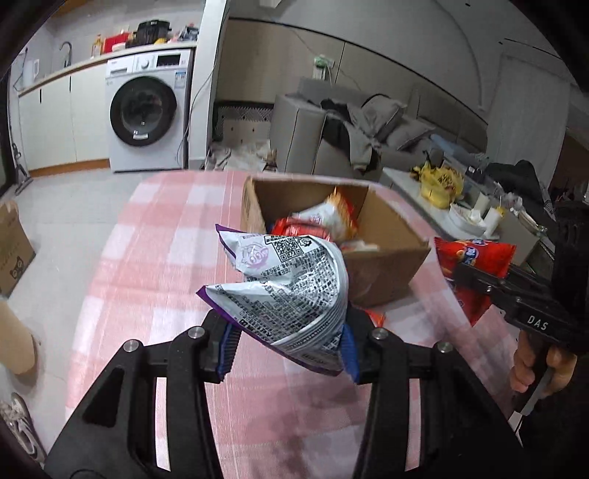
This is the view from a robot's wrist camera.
> Distance from the open cardboard box at column 387, row 265 to the pink checked cloth at column 155, row 258?
14.0 in
> Report the depth value at the surface at column 213, row 347.
2.8 in
> Next: the surface at column 284, row 202 or the surface at column 392, row 260, which is closer to the camera?
the surface at column 392, row 260
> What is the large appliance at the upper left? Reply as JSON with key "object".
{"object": "washing machine"}
> I'm trying to figure out if the open cardboard box at column 387, row 265 or the pink checked cloth at column 155, row 258 is closer to the camera. Which?
the open cardboard box
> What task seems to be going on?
Grippers seem to be moving snack packets into or out of a cardboard box.
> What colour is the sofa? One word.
Grey
